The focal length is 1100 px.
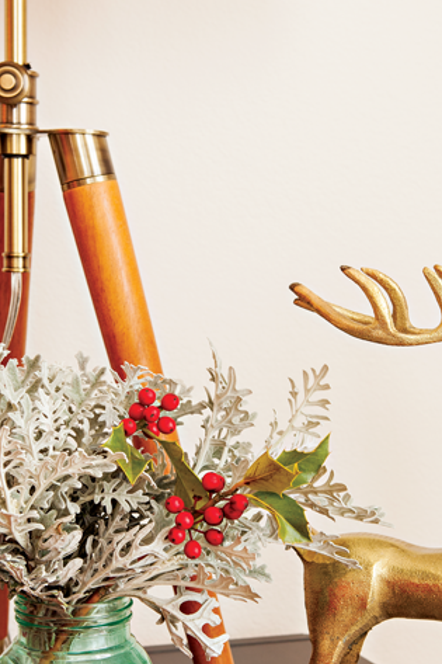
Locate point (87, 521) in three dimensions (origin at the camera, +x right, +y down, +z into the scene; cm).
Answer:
(-7, 11, 61)

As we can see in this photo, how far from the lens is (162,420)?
57 cm

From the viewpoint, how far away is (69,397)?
62 centimetres

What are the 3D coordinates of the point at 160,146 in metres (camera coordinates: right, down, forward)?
(-0.06, -0.19, 1.16)

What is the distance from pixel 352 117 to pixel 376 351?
256 mm

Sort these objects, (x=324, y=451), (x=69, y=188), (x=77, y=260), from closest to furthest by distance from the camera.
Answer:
(x=324, y=451)
(x=69, y=188)
(x=77, y=260)

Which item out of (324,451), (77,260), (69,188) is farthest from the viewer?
(77,260)

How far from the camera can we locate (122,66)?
3.76ft

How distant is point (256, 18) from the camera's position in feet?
3.88

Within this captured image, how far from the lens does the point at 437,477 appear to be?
123cm

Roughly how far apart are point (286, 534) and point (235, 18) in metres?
0.73

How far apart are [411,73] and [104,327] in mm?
564

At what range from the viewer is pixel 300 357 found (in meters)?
1.19

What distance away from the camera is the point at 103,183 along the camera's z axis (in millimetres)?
843

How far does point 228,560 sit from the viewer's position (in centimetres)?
61

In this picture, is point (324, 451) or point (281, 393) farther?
point (281, 393)

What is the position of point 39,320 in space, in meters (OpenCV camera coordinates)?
(-0.18, -0.01, 1.13)

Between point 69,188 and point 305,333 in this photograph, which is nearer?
point 69,188

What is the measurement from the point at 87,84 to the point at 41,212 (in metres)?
0.14

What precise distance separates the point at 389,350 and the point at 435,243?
13 centimetres

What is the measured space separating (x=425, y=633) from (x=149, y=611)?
331mm

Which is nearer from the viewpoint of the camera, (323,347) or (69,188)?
(69,188)

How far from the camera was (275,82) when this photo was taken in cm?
119
